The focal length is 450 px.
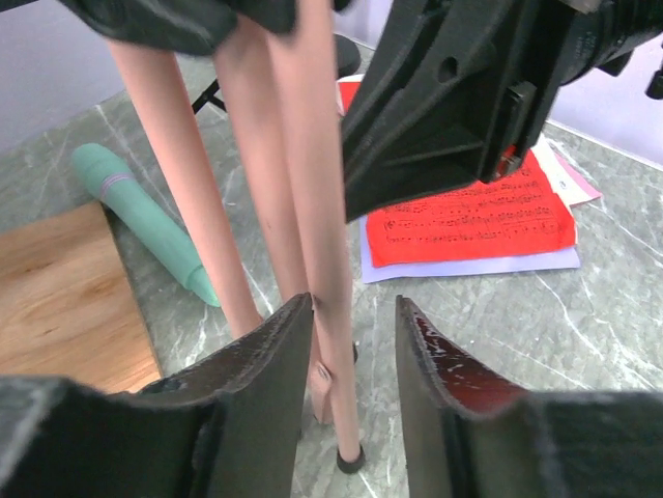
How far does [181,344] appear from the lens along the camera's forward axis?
0.377m

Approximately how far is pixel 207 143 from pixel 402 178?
382 millimetres

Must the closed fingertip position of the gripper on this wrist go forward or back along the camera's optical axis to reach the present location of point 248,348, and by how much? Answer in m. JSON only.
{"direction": "back", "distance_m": 0.051}

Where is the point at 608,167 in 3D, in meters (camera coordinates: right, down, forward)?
(0.323, -0.095, 0.492)

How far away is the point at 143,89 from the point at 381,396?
0.942 feet

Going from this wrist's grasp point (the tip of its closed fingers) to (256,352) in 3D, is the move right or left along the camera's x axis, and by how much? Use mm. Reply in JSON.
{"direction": "left", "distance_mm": 23}

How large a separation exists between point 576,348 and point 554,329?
0.023 metres

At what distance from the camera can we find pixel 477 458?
0.044 meters

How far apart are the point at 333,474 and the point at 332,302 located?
20.9 centimetres

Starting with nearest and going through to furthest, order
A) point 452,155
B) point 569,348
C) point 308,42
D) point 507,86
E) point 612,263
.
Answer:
point 308,42, point 507,86, point 452,155, point 569,348, point 612,263

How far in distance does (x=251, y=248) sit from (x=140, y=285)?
4.01 inches

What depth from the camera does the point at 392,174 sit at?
19.7 cm

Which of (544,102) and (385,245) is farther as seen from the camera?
(385,245)

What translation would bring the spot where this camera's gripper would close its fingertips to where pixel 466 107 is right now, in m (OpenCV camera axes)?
(0.050, -0.079, 0.037)

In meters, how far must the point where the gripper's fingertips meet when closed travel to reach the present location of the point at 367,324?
0.238

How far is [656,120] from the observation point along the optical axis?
514 mm

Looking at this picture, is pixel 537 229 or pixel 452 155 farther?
pixel 537 229

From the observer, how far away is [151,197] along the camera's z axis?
18.96 inches

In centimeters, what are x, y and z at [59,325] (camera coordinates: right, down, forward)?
(-21.8, 6.1, 37.8)

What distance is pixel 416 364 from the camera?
3.42 inches

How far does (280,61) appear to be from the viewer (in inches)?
4.06

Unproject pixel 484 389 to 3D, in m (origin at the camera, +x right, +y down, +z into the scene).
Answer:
(0.025, 0.023, 0.072)

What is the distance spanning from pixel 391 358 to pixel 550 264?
7.16 inches

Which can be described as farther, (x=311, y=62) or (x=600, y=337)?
(x=600, y=337)

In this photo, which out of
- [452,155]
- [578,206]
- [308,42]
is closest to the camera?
[308,42]

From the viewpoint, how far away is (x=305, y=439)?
0.326 meters

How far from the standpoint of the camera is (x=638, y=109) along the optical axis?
1.702 ft
